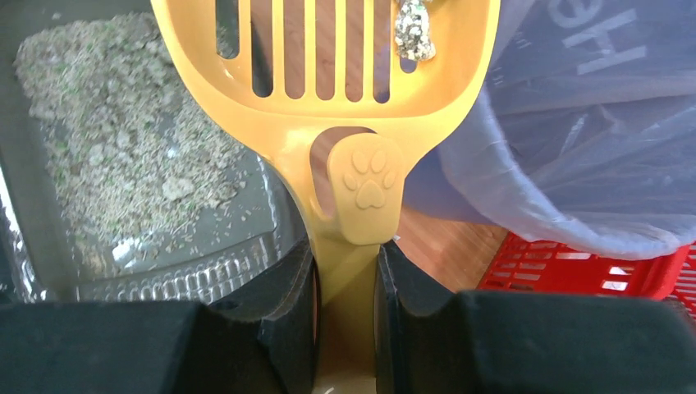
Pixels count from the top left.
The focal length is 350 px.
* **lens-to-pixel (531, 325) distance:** 33 millimeters
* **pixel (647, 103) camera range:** 299 millimeters
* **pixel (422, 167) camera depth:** 306 millimeters
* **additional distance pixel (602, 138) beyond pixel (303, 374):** 229 millimeters
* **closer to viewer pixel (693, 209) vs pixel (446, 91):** pixel (446, 91)
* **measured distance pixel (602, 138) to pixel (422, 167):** 173 millimeters
